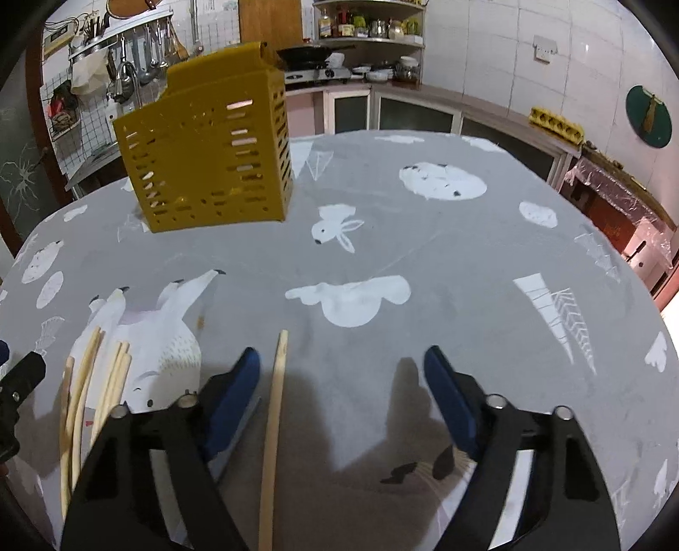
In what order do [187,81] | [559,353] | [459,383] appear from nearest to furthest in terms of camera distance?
[459,383], [559,353], [187,81]

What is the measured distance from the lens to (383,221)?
215 mm

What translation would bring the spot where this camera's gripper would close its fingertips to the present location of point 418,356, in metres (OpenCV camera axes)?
(0.041, 0.006, 0.005)

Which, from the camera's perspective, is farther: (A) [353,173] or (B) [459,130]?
(B) [459,130]

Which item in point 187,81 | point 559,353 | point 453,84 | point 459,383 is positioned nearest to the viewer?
point 459,383

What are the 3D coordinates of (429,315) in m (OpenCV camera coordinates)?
(0.054, 0.023, 0.152)

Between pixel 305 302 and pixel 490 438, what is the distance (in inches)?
5.01

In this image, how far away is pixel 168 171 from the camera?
0.176 m

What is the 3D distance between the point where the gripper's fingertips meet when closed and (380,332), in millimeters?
28

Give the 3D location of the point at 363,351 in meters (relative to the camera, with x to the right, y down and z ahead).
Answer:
(0.012, 0.040, 0.138)

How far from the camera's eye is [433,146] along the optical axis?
1.147 feet

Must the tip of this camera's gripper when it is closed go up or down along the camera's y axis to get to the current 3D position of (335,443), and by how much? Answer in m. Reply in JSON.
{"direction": "down", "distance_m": 0.040}

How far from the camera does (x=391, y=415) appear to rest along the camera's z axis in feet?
0.371

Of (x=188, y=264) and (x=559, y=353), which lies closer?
(x=559, y=353)

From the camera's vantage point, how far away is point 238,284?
0.170 m

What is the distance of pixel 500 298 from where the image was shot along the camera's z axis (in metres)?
0.159

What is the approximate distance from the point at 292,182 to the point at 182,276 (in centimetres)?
14.2

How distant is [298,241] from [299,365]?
0.332 feet

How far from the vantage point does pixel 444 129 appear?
101.4 centimetres

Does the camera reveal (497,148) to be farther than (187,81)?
Yes

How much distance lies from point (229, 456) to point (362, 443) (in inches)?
2.56

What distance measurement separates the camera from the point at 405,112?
1.116 metres

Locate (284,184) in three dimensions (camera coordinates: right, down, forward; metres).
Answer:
(-0.049, -0.083, 0.217)

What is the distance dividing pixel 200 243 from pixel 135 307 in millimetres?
80

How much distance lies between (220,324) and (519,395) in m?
0.183

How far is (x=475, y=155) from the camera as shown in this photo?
343mm

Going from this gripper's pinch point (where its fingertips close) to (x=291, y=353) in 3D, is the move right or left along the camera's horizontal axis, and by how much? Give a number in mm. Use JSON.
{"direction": "left", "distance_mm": 28}
